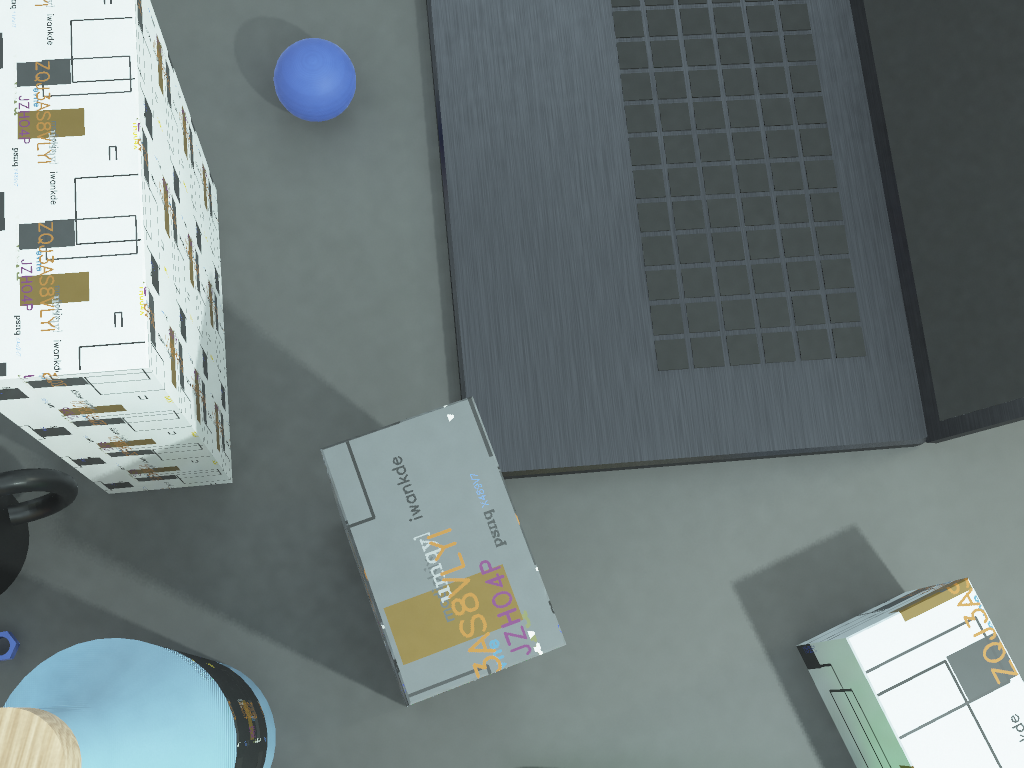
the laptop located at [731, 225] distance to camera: 67.2 cm
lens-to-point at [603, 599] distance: 63.0 cm
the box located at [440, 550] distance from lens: 45.2 cm
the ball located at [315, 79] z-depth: 64.2 cm
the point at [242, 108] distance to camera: 67.9 cm
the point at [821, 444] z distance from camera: 64.7 cm
